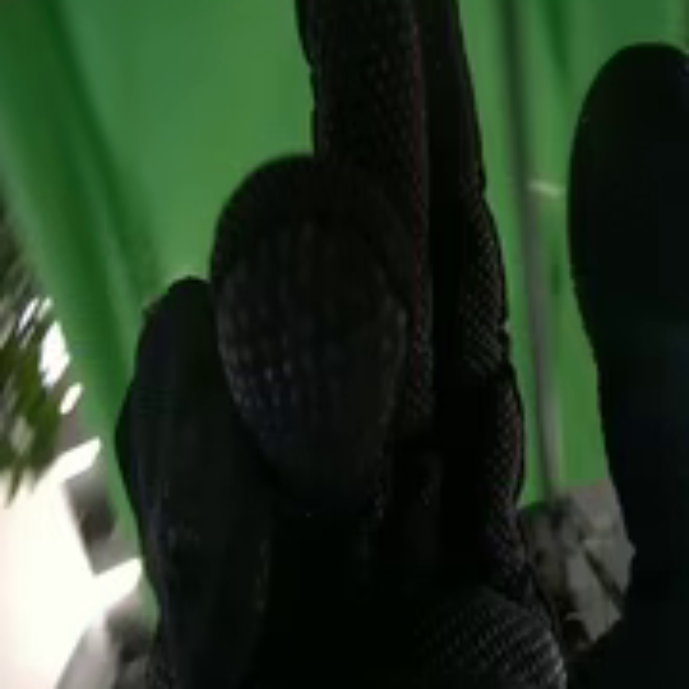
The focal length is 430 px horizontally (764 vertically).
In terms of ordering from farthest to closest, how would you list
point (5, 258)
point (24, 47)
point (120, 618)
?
point (120, 618), point (5, 258), point (24, 47)

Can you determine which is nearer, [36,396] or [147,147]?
[147,147]

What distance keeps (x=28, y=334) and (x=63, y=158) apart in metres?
1.28

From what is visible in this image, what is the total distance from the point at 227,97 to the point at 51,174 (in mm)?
509

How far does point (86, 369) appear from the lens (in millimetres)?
1314

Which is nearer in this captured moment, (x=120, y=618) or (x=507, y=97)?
(x=507, y=97)

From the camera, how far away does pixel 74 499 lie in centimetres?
290.5

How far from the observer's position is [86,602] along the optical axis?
9.759 ft

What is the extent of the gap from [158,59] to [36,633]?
2401 millimetres

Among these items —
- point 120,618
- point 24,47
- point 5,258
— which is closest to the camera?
point 24,47

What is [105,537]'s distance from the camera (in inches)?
117.06

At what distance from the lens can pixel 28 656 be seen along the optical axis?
256.4 centimetres

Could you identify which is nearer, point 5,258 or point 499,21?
point 499,21

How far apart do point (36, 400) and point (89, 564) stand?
1.00m

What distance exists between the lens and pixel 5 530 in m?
2.53

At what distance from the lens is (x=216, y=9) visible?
1209mm

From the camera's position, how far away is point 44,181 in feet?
4.04

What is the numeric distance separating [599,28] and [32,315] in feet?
8.34

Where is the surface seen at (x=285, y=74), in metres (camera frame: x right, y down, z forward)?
(-0.168, -0.431, 1.235)

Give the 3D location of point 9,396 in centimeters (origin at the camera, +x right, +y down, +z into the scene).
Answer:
(-171.3, 14.9, 223.8)

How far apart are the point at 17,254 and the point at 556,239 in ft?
8.00

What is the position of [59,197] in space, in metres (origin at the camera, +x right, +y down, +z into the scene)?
(-0.816, -0.237, 1.253)

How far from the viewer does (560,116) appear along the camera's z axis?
49.68 inches
